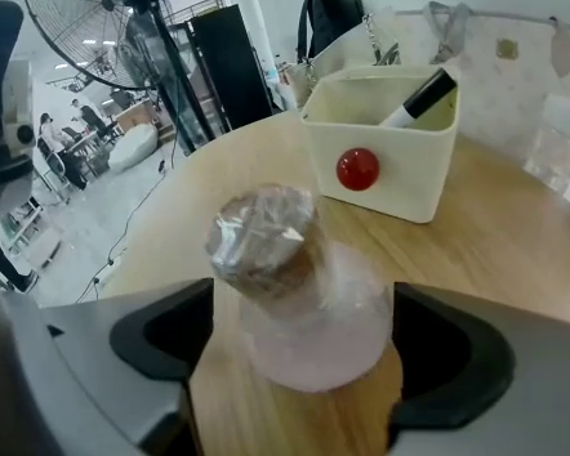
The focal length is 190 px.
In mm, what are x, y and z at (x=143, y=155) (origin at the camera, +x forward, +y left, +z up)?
(2201, 1898, 884)

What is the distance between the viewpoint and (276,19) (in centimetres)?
112.5

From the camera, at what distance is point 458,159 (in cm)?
18.4

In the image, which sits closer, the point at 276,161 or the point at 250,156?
the point at 276,161

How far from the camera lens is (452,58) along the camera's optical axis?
0.154 metres

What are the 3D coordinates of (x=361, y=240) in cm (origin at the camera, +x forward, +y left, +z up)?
(15.9, -6.4, -1.2)

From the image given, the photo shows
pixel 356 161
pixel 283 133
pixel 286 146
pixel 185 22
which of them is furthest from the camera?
pixel 185 22

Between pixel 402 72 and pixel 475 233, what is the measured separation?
164 millimetres

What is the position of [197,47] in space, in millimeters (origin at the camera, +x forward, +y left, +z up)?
(961, 652, 1225)

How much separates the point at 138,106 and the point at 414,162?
363.7cm

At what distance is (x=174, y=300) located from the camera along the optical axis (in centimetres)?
7.5

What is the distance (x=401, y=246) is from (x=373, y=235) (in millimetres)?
26

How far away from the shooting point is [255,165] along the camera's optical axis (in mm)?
294

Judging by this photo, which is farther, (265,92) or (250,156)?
(265,92)

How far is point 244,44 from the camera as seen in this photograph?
1.026 m

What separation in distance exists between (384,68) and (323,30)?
662 mm

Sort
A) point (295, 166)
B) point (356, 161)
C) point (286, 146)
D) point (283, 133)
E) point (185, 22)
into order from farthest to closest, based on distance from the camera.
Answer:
point (185, 22)
point (283, 133)
point (286, 146)
point (295, 166)
point (356, 161)

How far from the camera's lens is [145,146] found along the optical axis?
2.150 metres

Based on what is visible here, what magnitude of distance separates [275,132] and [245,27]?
1351 millimetres

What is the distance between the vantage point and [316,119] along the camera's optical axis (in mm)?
159

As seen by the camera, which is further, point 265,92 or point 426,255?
point 265,92

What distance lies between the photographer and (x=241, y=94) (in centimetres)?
130.0

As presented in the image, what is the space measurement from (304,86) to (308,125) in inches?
16.45
